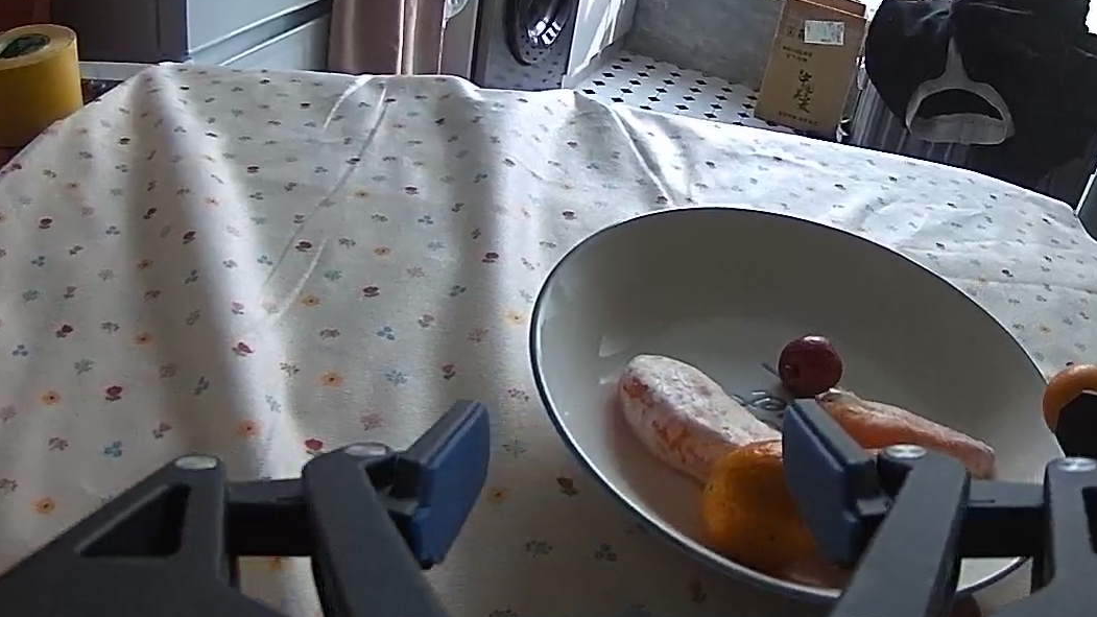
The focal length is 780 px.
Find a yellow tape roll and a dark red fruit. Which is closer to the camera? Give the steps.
Yellow tape roll: at (19, 73), depth ≈ 32.9 cm
Dark red fruit: at (807, 365), depth ≈ 29.0 cm
Compare the depths: 29.0 < 32.9
Closer: dark red fruit
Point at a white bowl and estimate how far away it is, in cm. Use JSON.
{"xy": [714, 290], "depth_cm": 33.0}
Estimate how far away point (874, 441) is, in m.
0.258
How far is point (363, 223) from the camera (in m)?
0.351
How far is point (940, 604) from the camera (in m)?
0.066
